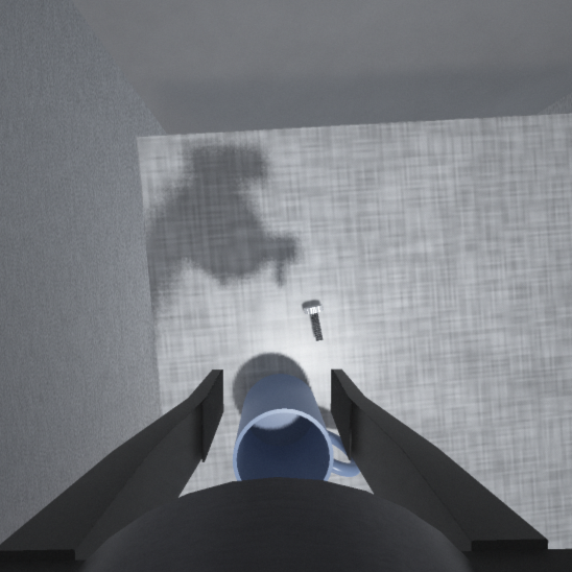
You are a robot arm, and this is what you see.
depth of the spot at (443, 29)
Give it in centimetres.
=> 28.9 centimetres from the camera.
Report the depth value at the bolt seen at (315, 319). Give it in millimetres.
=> Roughly 305 millimetres.
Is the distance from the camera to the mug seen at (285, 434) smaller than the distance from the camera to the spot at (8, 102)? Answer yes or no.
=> Yes.
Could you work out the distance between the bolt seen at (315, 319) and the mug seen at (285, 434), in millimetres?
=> Estimated: 122 millimetres.
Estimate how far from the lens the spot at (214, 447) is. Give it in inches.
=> It's 12.4 inches away.
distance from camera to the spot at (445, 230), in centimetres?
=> Somewhere near 32.2 centimetres.
